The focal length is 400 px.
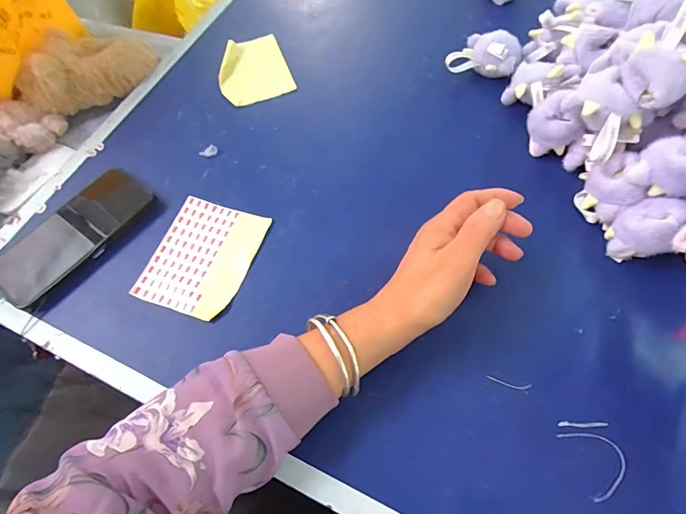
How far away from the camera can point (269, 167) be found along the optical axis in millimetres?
458

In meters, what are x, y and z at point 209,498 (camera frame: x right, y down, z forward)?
(-0.090, 0.163, 0.270)

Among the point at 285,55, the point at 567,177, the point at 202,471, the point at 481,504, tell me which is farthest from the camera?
the point at 285,55

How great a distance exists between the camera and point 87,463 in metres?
0.261

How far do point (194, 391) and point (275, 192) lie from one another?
22.6 cm

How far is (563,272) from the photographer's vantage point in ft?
1.218

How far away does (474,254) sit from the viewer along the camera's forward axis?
0.287m

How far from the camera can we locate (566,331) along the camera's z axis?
34.3cm

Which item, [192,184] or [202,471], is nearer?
[202,471]

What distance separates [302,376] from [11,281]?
359 mm

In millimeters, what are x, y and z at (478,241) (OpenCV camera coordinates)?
(97, -11, 286)

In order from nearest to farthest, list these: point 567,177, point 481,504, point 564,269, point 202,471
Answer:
point 202,471
point 481,504
point 564,269
point 567,177

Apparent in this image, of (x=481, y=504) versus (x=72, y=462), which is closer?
(x=72, y=462)

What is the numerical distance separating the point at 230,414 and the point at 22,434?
1.340ft

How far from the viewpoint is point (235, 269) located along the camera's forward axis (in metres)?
0.398

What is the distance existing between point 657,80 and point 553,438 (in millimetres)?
304

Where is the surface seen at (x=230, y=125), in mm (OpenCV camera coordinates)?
(-139, -162, 492)

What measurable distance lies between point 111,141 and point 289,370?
15.39 inches

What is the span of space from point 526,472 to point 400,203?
10.48 inches

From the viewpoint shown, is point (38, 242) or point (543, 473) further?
point (38, 242)

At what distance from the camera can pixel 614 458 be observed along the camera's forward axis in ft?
0.978

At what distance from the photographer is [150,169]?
458 millimetres

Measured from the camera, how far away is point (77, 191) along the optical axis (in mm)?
446
